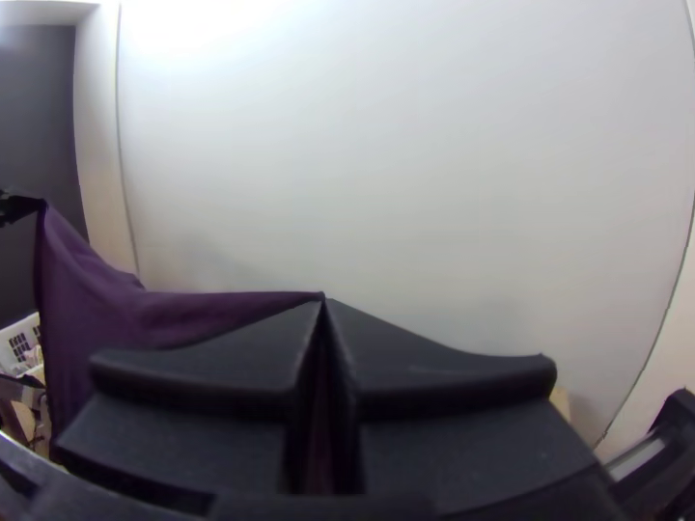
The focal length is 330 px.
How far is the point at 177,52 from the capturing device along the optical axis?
0.785 m

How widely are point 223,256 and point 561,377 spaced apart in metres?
1.049

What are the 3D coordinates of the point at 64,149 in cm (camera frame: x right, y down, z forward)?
(-149.8, -54.1, 120.0)

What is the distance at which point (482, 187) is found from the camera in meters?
0.632

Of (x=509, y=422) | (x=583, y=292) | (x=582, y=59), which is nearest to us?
(x=509, y=422)

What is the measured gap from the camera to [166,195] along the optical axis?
101.4 cm

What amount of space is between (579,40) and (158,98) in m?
1.202

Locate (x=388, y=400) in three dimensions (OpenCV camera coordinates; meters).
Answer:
(0.006, 0.019, 0.041)

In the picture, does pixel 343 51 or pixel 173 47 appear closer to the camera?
pixel 343 51

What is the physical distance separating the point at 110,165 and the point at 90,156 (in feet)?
0.816

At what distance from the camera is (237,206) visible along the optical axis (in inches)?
35.20

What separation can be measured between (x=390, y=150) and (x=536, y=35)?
40.9 centimetres

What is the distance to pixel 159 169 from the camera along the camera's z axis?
3.237 ft

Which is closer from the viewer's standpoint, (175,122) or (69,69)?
(175,122)

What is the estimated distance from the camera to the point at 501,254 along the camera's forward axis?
2.192ft

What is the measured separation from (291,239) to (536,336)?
2.207 ft

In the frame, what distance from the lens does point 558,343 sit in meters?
0.684

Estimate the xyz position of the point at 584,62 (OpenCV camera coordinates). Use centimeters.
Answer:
(47.9, -36.5, 43.7)

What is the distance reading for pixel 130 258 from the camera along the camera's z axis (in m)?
1.273

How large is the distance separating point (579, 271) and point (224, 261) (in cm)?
98.4

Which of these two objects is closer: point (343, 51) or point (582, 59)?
point (582, 59)

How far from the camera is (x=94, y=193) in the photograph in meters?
1.281

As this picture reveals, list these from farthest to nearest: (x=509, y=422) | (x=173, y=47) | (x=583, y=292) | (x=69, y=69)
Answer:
(x=69, y=69) → (x=173, y=47) → (x=583, y=292) → (x=509, y=422)
